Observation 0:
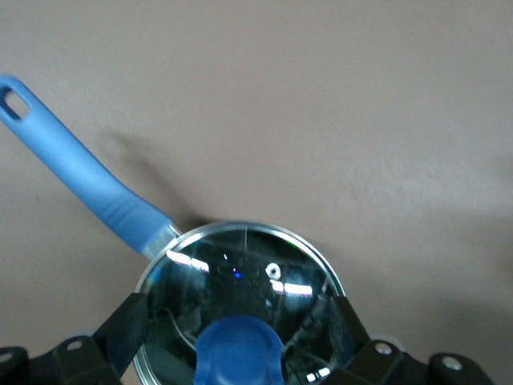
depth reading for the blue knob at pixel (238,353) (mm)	189
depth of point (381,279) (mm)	329
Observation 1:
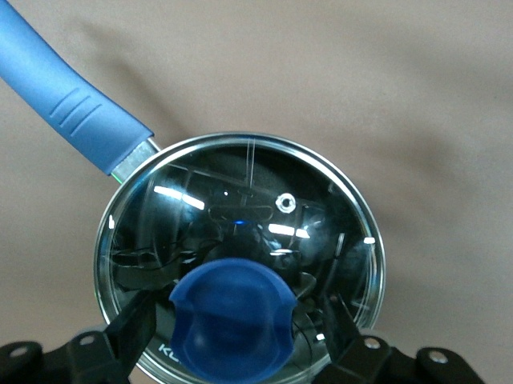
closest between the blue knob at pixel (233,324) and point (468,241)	blue knob at pixel (233,324)
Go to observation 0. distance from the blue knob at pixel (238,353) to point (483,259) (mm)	295
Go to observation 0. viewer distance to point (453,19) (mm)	331
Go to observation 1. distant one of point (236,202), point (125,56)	point (125,56)
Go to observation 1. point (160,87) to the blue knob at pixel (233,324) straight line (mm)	193
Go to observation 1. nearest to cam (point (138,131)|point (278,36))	point (138,131)
